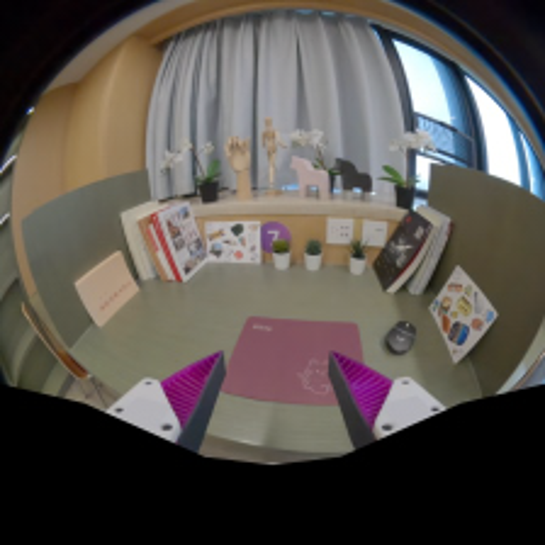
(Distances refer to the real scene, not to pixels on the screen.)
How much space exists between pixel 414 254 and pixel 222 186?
1.03 metres

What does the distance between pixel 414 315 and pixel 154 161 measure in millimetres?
1346

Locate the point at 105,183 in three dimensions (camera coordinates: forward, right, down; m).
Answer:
(0.486, -0.552, -0.291)

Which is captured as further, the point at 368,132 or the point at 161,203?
the point at 161,203

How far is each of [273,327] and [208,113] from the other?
3.568ft

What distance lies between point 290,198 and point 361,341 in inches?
21.40

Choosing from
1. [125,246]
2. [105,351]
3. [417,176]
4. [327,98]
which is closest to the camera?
[105,351]

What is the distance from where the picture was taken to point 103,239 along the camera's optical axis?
51.3 centimetres

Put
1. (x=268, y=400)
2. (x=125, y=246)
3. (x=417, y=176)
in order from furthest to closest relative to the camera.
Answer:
(x=417, y=176)
(x=125, y=246)
(x=268, y=400)

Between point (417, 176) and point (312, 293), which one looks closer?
point (312, 293)

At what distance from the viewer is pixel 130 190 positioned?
2.005 feet

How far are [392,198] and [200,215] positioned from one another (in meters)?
0.81

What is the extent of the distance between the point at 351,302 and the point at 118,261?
726 mm

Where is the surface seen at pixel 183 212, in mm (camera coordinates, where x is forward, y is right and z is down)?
(691, -317, -209)

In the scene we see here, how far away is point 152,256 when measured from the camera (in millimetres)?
643

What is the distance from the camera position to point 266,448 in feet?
0.77

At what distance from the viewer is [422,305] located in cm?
49.3

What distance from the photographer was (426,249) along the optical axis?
18.48 inches

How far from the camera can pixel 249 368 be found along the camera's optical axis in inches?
14.69

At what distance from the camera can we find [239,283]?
25.70 inches

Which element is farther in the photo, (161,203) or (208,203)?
(161,203)

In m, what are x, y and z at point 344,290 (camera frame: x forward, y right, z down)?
(0.587, 0.204, 0.054)

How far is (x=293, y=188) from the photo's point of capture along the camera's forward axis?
100.7cm
